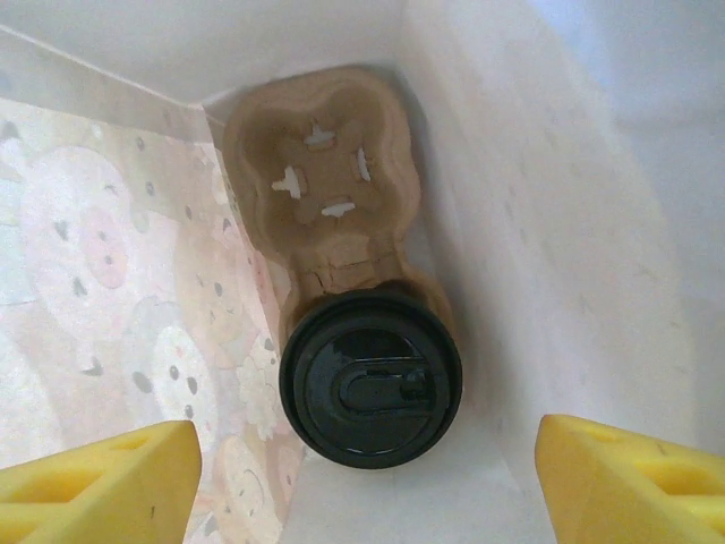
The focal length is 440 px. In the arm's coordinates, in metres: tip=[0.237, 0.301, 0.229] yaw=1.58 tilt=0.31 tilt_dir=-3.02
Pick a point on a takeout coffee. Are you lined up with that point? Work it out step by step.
Takeout coffee: at (370, 391)
Spot straight below the gripper: (375, 318)
Error right in the image ≈ -0.002 m
Error up in the image ≈ -0.034 m
Image right, in the arm's axes = (cos(yaw), sin(yaw)) = (cos(1.58), sin(1.58)) = (-0.009, 1.000)
Image up, in the arm's axes = (-sin(yaw), cos(yaw)) = (-1.000, -0.009)
Move = error right * image right + error up * image up = -0.002 * (-0.009, 1.000) + (-0.034) * (-1.000, -0.009) = (0.034, -0.002) m
Target = tip + move = (0.237, 0.301) + (0.034, -0.002) = (0.271, 0.299) m
Length of the move = sqrt(0.034^2 + (-0.002)^2) = 0.034 m
Lined up (within 0.02 m)? 0.034 >= 0.02, so no
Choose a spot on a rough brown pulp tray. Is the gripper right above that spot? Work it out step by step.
Rough brown pulp tray: at (323, 149)
Spot straight below the gripper: (375, 318)
Error right in the image ≈ -0.034 m
Error up in the image ≈ 0.089 m
Image right, in the arm's axes = (cos(yaw), sin(yaw)) = (cos(1.58), sin(1.58)) = (-0.009, 1.000)
Image up, in the arm's axes = (-sin(yaw), cos(yaw)) = (-1.000, -0.009)
Move = error right * image right + error up * image up = -0.034 * (-0.009, 1.000) + 0.089 * (-1.000, -0.009) = (-0.089, -0.035) m
Target = tip + move = (0.237, 0.301) + (-0.089, -0.035) = (0.148, 0.266) m
Length of the move = sqrt((-0.089)^2 + (-0.035)^2) = 0.096 m
Lined up (within 0.02 m)? 0.096 >= 0.02, so no
